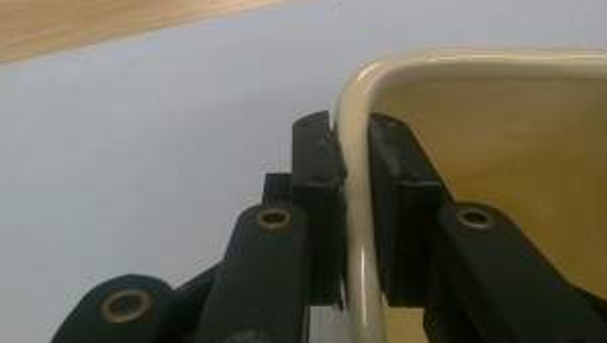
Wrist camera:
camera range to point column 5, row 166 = 0.199 metres.
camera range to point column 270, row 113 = 0.218 metres.
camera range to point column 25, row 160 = 0.201 metres.
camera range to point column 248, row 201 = 0.197 metres.
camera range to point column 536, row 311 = 0.055 metres.
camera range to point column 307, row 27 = 0.245 metres.
